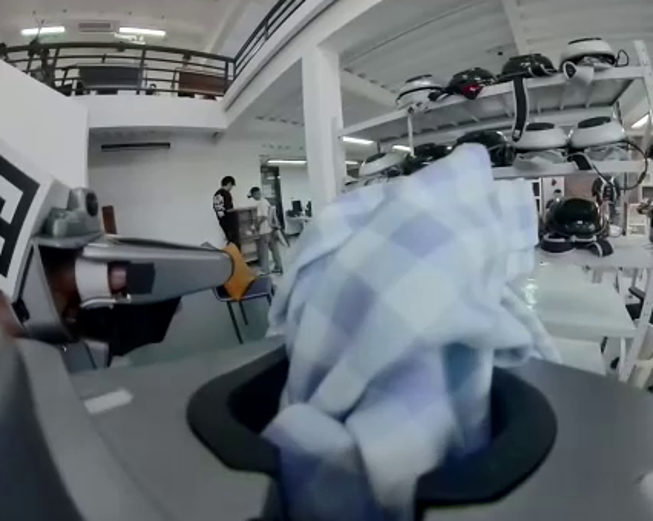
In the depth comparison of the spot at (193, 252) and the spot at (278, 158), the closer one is the spot at (193, 252).
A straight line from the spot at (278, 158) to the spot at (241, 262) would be 3.63 m long.
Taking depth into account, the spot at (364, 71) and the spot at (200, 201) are 3.79 m apart.
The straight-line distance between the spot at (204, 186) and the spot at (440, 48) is 4.56 m.
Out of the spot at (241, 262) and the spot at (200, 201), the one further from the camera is the spot at (200, 201).
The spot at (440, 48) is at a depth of 1.56 m.
